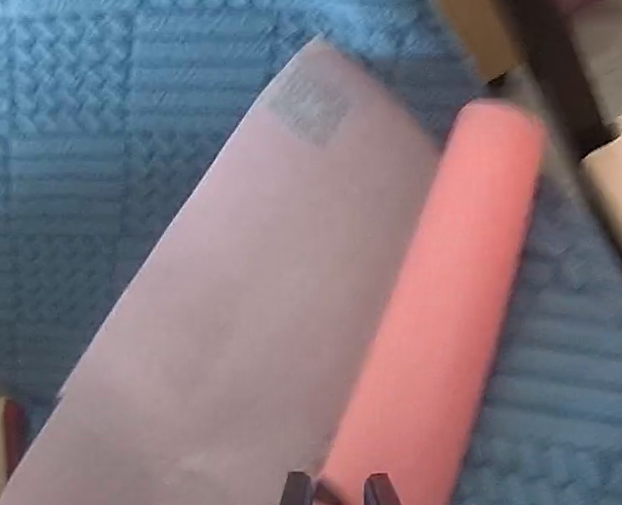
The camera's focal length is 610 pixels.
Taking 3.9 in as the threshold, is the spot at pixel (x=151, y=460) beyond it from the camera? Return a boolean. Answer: True
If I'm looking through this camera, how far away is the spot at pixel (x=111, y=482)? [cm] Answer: ~17.0 cm
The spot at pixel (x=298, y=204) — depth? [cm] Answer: ~22.6 cm
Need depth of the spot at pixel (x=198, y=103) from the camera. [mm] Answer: ~250 mm
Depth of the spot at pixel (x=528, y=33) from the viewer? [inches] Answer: ~8.3 in
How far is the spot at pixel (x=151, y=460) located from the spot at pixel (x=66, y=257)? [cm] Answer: ~14.8 cm
